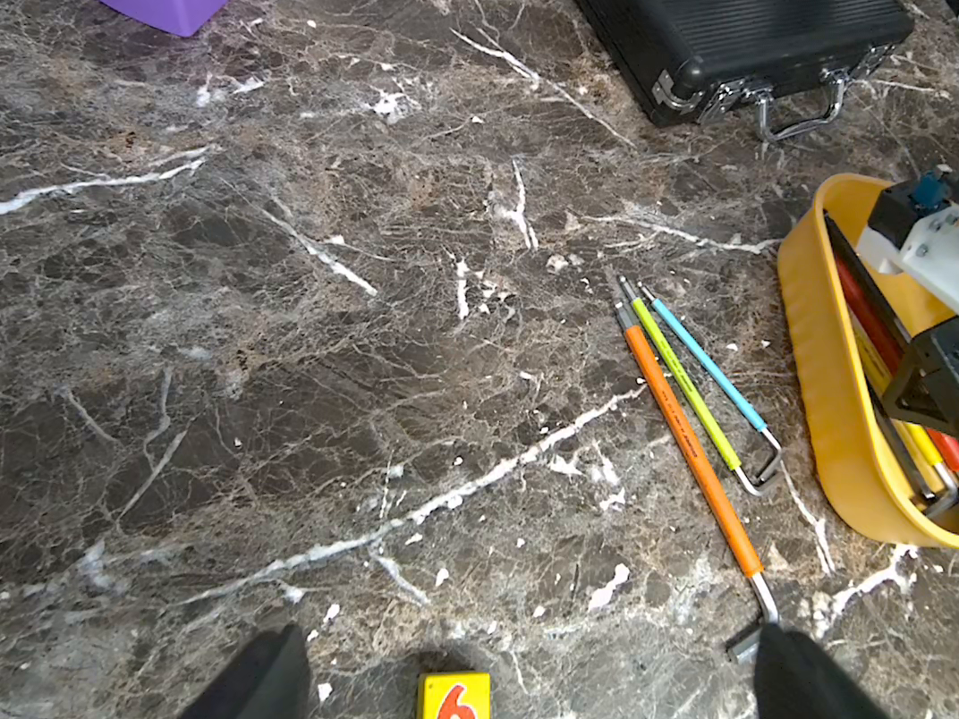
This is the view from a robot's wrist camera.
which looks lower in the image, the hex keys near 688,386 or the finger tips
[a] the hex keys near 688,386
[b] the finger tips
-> b
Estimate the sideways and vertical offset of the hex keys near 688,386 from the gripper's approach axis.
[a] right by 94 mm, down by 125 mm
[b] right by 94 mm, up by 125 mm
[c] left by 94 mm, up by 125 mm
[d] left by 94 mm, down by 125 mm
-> a
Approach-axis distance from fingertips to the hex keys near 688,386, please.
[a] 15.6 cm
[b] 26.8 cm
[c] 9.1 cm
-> b
